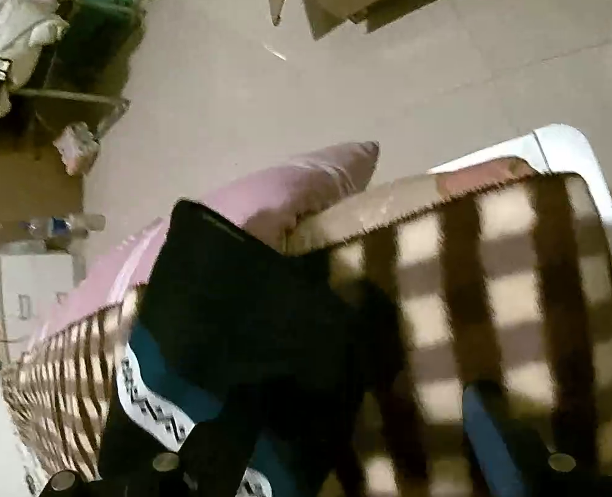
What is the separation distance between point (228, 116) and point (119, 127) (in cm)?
71.7

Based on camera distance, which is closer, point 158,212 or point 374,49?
point 374,49

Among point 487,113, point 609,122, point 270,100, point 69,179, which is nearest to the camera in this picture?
point 609,122

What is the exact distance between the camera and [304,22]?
766mm

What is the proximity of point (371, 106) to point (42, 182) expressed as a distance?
5.306 ft

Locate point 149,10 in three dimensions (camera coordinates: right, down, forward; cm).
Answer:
(-71.7, -104.6, 132.3)

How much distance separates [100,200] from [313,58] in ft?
3.507

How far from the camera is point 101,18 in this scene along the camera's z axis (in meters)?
1.383

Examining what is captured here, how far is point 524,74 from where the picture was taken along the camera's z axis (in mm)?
474

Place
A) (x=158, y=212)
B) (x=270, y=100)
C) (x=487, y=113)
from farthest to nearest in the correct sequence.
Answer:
(x=158, y=212) → (x=270, y=100) → (x=487, y=113)

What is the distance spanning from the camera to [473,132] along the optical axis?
52.4 centimetres

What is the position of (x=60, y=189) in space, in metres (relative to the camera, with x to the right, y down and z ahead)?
(-1.201, -0.319, 1.556)

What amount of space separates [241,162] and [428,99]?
0.447m

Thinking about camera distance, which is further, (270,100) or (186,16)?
(186,16)

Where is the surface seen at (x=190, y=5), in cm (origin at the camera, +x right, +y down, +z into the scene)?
(-43.7, -86.6, 110.5)

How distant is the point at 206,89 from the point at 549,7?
85.3cm

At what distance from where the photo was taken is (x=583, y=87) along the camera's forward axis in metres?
0.411

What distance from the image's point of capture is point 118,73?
1.418 meters

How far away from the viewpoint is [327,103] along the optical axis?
0.713 metres

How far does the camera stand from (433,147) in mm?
565

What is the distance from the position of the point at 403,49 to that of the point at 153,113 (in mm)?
889

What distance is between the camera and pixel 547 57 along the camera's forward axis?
45.3 cm
